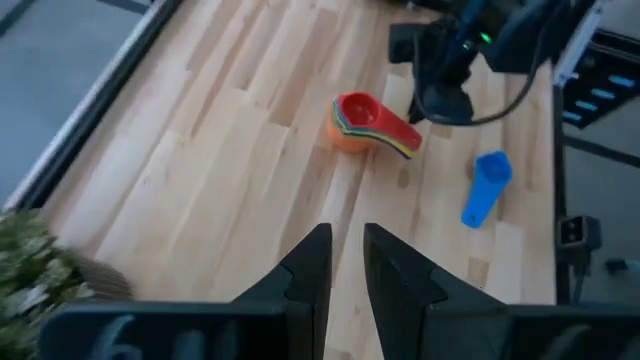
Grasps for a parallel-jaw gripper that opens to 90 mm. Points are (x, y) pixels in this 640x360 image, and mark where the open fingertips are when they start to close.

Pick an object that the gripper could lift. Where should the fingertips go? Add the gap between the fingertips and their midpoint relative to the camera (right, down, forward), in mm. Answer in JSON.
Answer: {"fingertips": [[463, 172], [502, 198]], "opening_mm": 72, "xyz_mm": [260, 5, 521]}

